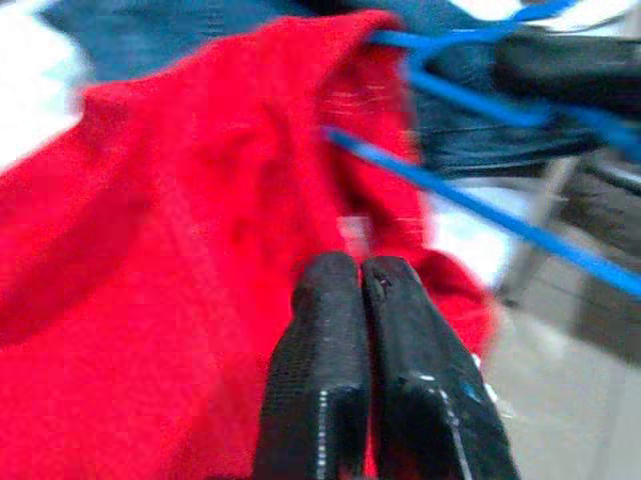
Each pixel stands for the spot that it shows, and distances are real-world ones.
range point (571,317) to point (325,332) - 1092 millimetres
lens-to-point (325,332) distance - 63 millimetres
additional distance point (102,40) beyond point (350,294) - 198 millimetres
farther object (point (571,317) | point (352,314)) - point (571,317)
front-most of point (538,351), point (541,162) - point (541,162)
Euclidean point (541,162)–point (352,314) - 237 millimetres
